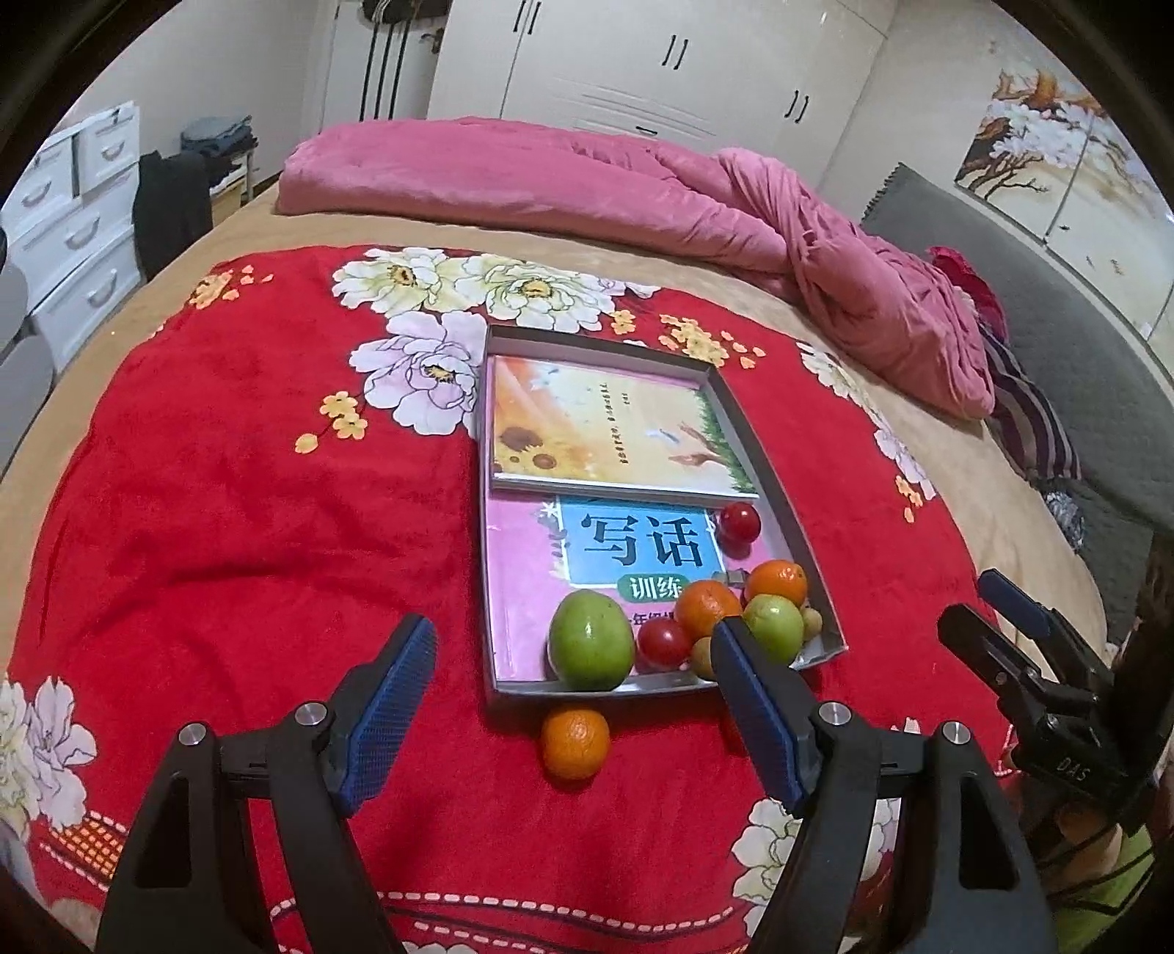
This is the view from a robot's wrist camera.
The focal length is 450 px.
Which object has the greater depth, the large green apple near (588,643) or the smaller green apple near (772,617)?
the smaller green apple
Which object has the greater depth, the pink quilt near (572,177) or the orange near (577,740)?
the pink quilt
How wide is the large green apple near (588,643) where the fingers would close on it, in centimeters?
4.2 centimeters
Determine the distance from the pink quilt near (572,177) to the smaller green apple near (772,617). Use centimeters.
72.6 centimeters
